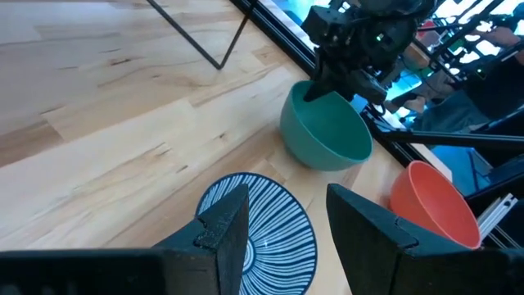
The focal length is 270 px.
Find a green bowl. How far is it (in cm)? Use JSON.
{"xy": [312, 120], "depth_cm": 46.0}
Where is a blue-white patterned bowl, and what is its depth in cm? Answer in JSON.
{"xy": [281, 252], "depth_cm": 26.6}
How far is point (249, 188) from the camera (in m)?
0.272
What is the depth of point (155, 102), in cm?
33.3
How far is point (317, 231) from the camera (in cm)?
34.6
